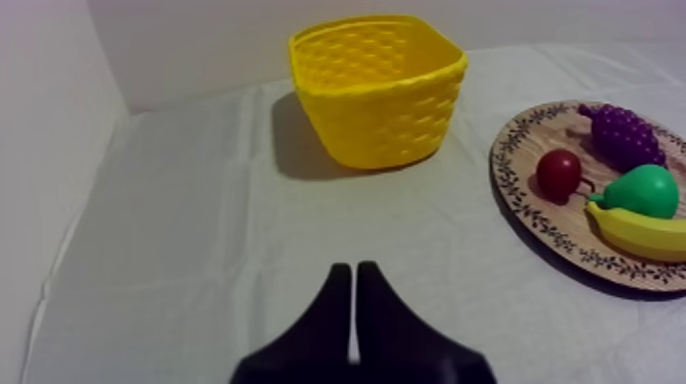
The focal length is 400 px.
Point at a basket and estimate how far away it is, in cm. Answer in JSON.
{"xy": [377, 66], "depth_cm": 57.7}
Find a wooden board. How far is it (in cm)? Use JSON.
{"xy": [548, 127], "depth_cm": 46.0}
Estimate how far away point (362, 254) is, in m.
0.363
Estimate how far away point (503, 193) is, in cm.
37.9
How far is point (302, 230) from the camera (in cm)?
39.7
